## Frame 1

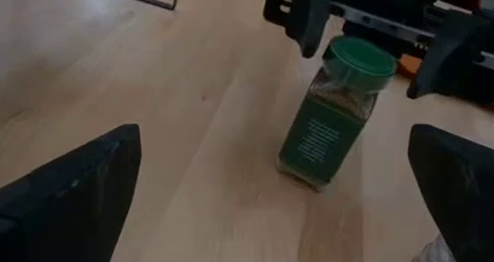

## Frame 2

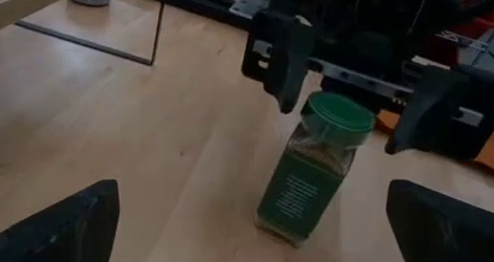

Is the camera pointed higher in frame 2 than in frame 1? yes
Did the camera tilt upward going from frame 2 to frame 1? no
